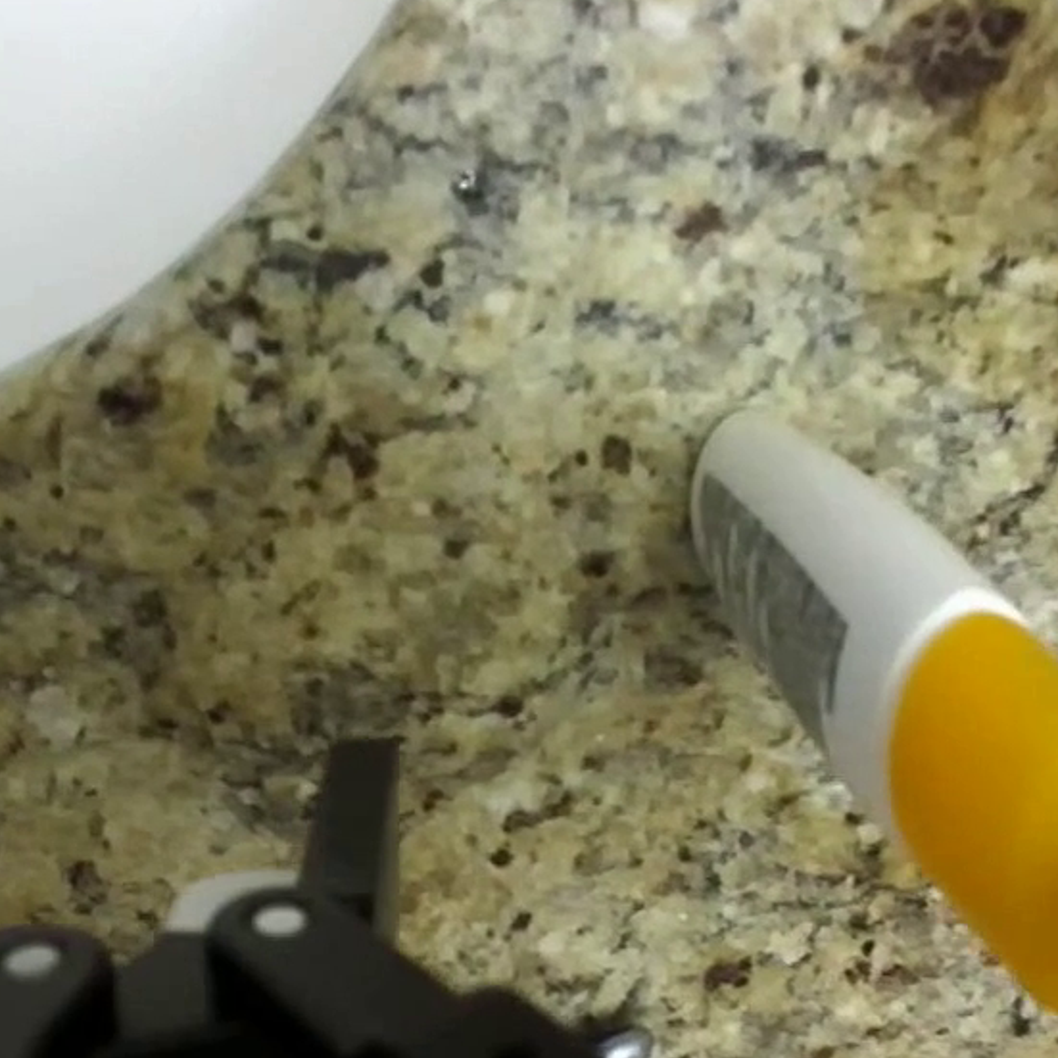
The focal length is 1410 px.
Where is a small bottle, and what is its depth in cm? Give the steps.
Position in the image: (978, 749)
Endpoints: (841, 776), (1020, 614)
Size in the image = sqrt((1020 - 841)**2 + (776 - 614)**2) = 241 px
True size ~ 3.0 cm
Distance from the camera = focal length * true size / size in the image = 1410 * 3.0 / 241 = 17.6 cm
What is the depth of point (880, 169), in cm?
23.2
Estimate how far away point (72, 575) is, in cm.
23.2
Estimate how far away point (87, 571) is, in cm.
23.2
